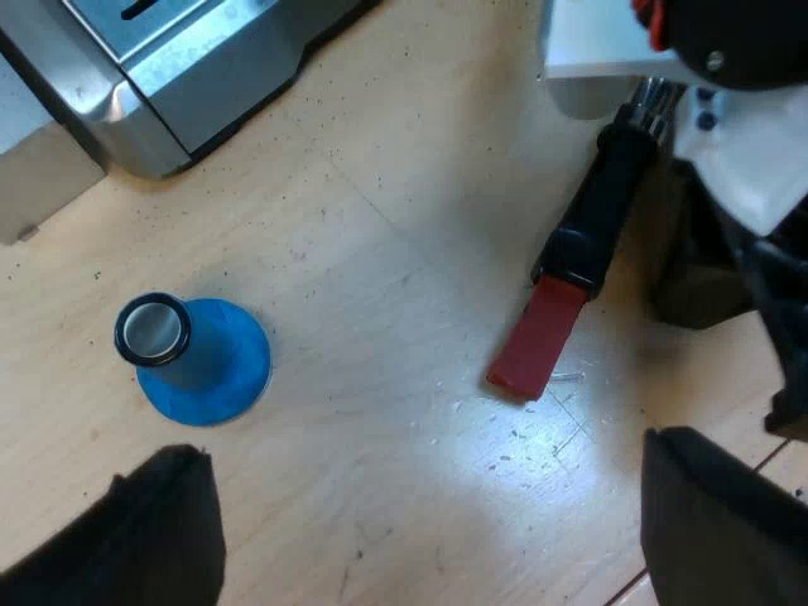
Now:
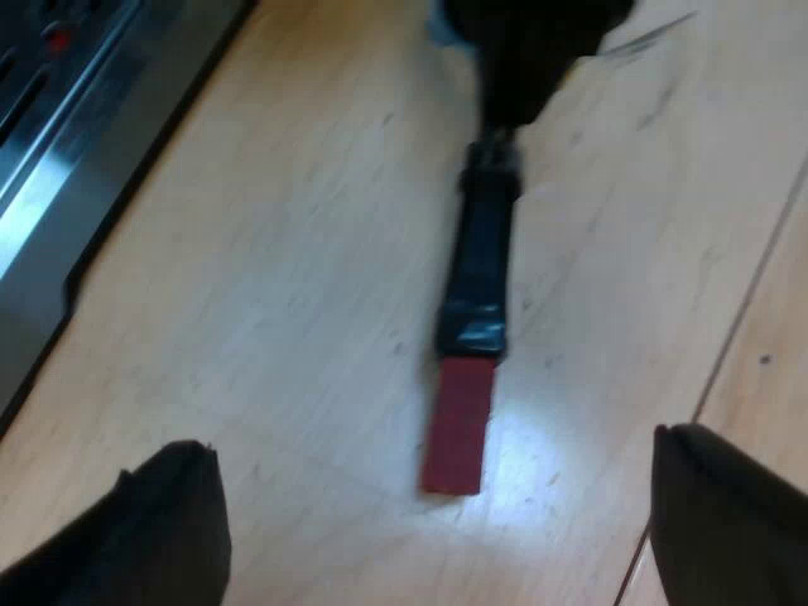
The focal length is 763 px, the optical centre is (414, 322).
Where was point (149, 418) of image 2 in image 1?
[331, 197]
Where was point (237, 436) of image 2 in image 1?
[401, 244]
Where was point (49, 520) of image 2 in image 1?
[216, 248]
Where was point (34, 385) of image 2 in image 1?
[244, 128]
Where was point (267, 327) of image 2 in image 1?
[463, 159]
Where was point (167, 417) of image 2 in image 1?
[346, 202]
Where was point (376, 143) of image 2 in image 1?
hidden
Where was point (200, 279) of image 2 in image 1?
[420, 93]
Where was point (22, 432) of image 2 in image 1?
[219, 164]
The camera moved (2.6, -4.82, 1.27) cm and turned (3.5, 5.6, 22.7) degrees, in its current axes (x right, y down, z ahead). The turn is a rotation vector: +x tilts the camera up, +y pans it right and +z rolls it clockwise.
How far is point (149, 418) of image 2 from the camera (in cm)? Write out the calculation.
In image 1: (331, 197)
Lens distortion: small
Without the rotation = (331, 197) rotated by (-3.5, -5.6, -22.7) degrees = (224, 298)
Parallax in y = 298 - 418 = -120 px
Pixels from centre = 298 - 322 = -24 px
Depth = (focal length · move down - pixels from centre · move ahead) / parallax = (763 · (-4.82) - (-24) · 1.27) / (-120) = (-3677.66 - (-30.48)) / (-120) = -3647.18 / (-120) = 30.4 cm
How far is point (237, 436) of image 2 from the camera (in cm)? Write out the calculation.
In image 1: (401, 244)
Lens distortion: small
Without the rotation = (401, 244) rotated by (-3.5, -5.6, -22.7) degrees = (308, 315)
Parallax in y = 315 - 436 = -121 px
Pixels from centre = 315 - 322 = -7 px
Depth = (focal length · move down - pixels from centre · move ahead) / parallax = (763 · (-4.82) - (-7) · 1.27) / (-121) = (-3677.66 - (-8.89)) / (-121) = -3668.77 / (-121) = 30.3 cm
